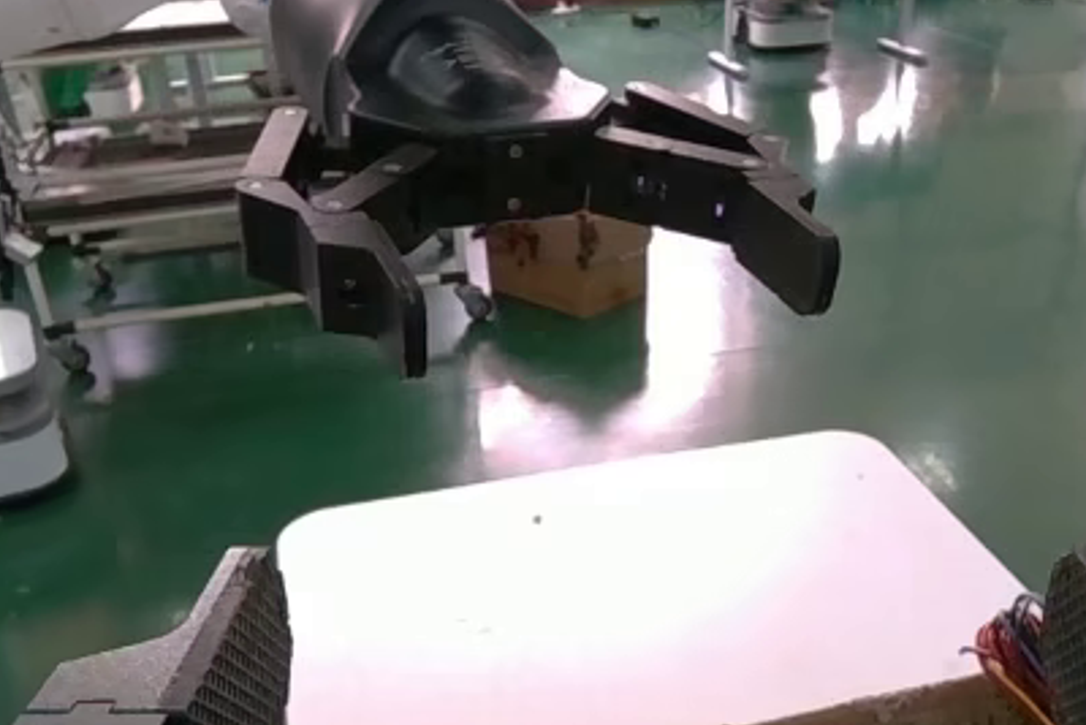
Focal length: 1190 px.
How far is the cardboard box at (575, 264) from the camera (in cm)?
340.6
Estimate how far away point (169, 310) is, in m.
3.223
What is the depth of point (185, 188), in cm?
299.3
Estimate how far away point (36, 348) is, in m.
2.460
